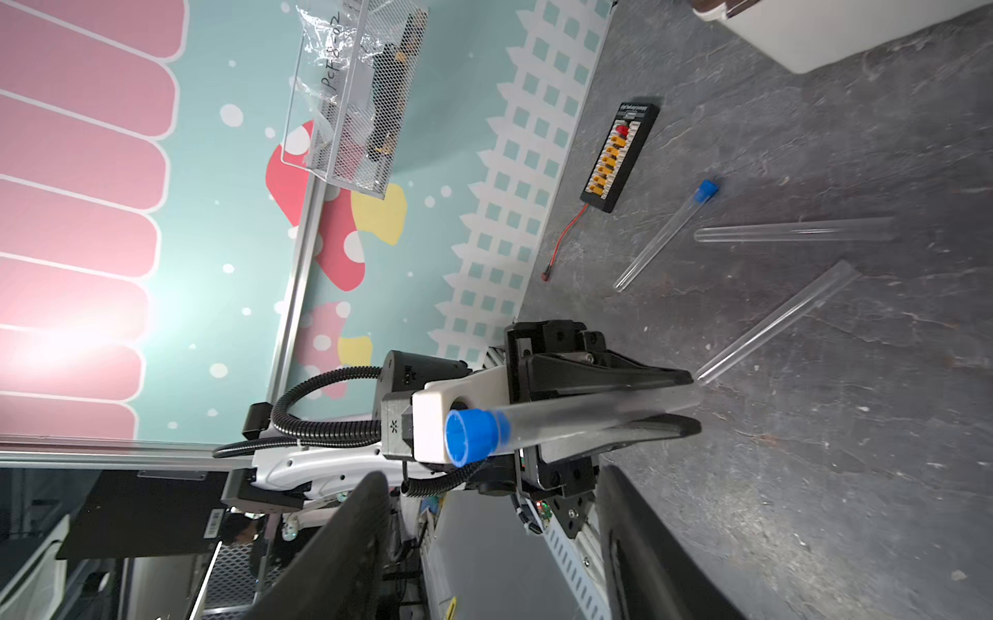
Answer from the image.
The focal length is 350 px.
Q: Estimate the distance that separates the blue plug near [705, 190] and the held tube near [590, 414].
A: 33.6 centimeters
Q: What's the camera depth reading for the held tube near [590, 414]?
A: 15.2 centimeters
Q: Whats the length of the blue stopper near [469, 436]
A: 2.3 centimeters
